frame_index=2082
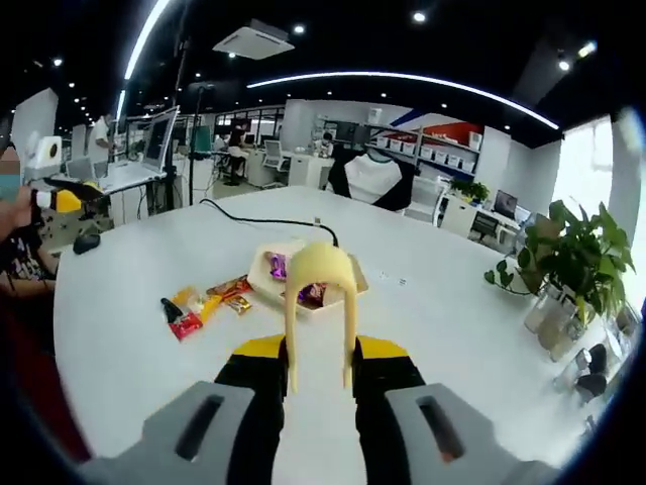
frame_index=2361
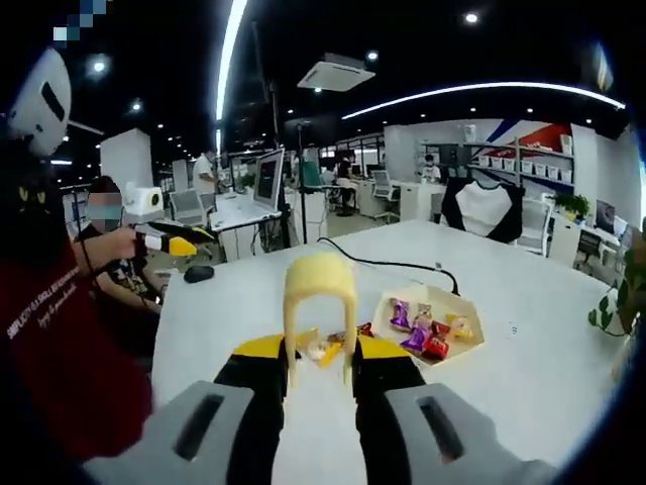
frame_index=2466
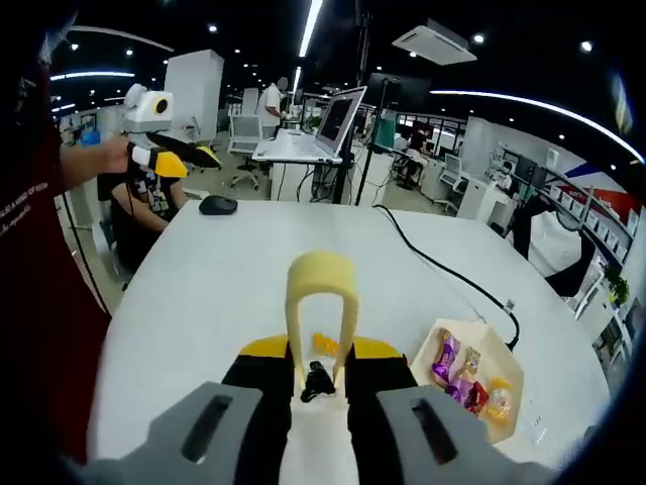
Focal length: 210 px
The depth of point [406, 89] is 1.37 metres.
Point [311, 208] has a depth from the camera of 0.57 metres.
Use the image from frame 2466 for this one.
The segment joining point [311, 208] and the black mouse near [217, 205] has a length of 0.24 metres.
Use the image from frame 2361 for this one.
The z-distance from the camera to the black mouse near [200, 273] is 0.55 metres.
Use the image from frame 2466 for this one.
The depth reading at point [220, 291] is 0.28 metres.
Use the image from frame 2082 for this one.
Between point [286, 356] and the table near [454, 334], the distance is 0.34 metres.
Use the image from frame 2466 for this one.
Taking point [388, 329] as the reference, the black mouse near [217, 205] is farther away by 0.19 metres.
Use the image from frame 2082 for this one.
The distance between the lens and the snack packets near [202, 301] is 0.27 metres.
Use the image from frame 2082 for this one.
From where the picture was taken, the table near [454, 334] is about 0.29 metres away.
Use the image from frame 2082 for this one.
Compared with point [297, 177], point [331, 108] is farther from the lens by 1.62 metres.
